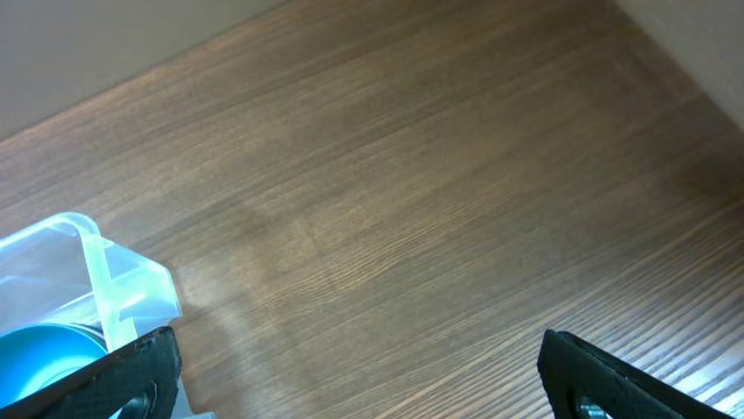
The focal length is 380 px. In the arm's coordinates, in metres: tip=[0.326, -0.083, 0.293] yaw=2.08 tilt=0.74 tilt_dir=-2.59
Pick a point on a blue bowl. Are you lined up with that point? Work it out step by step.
Blue bowl: pixel (48, 350)
Spot straight below the gripper: (379, 333)
Offset right in the picture ≈ -0.310 m
Offset up in the picture ≈ -0.020 m
Picture right, in the arm's axes = (cos(yaw), sin(yaw)) = (cos(2.08), sin(2.08)) = (-0.487, 0.873)
Picture up, in the arm's axes = (-sin(yaw), cos(yaw)) = (-0.873, -0.487)
Move = offset right × picture right + offset up × picture up = -0.310 × (-0.487, 0.873) + (-0.020) × (-0.873, -0.487) = (0.168, -0.261) m
Target = tip + move = (0.326, -0.083) + (0.168, -0.261) = (0.494, -0.344) m
Length of the move = √(0.168² + (-0.261)²) = 0.310 m
Lined up (within 0.02 m)? 0.310 ≥ 0.02, so no
